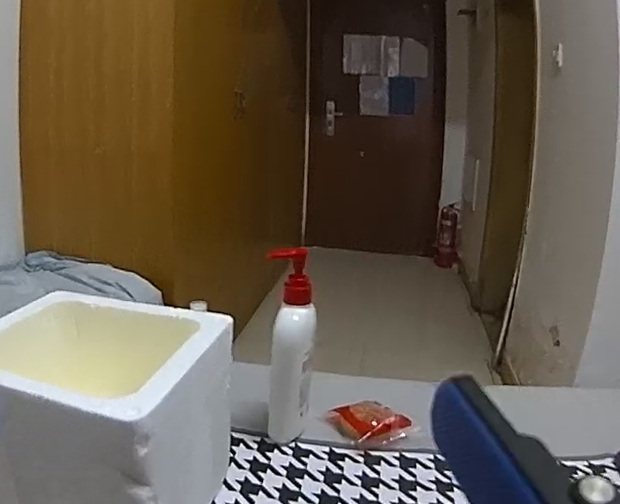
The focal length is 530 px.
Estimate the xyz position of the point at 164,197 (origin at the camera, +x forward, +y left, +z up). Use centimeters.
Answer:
(155.3, 43.9, 16.6)

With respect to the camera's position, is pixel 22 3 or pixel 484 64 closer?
pixel 22 3

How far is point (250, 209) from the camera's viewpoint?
8.262 ft

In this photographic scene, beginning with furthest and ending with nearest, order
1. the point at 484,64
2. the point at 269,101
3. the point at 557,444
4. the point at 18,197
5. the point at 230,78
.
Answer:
the point at 484,64 → the point at 269,101 → the point at 230,78 → the point at 18,197 → the point at 557,444

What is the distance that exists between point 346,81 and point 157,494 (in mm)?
3809

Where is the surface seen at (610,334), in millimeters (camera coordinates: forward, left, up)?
(1338, -880, -243)

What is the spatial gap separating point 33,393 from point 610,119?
58.05 inches

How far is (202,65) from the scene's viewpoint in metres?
1.68

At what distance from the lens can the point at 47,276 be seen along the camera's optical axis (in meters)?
1.54

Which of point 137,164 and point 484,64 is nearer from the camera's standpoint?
point 137,164

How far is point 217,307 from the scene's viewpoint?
2.12 metres

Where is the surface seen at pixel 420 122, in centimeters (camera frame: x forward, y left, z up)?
(380.8, -85.0, 94.6)

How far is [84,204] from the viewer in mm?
1600

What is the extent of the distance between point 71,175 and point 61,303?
130.9 centimetres

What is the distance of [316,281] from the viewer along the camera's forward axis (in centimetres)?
334.3

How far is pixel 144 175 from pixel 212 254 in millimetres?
534

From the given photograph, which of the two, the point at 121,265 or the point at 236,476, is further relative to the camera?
the point at 121,265

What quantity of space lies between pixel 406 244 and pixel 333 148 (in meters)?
0.92

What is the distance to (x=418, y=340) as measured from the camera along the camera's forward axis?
2585 millimetres

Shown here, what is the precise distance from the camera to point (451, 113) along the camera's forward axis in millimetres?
3755

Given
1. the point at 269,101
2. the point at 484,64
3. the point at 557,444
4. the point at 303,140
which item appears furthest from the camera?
the point at 303,140

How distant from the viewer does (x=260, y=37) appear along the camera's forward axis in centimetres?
240.3

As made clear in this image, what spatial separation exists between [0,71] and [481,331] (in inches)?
99.18
